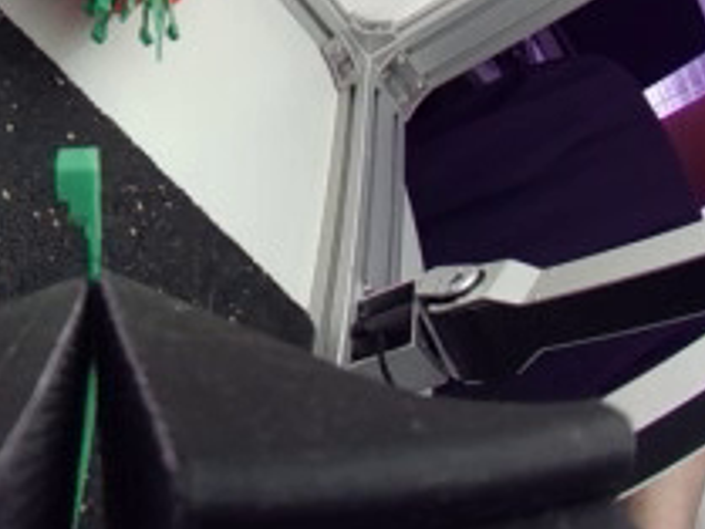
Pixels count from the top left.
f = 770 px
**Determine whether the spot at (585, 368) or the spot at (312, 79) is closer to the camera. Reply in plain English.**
Should be the spot at (312, 79).

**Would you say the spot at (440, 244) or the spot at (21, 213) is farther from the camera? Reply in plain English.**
The farther one is the spot at (440, 244).

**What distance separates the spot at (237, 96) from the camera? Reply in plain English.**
Roughly 25.3 in from the viewpoint.

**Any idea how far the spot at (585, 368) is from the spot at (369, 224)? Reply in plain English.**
The distance is about 24.4 in.

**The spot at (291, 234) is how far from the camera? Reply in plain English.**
The camera is 25.3 in from the spot at (291, 234).

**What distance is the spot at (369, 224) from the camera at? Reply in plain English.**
Somewhere near 27.7 in.

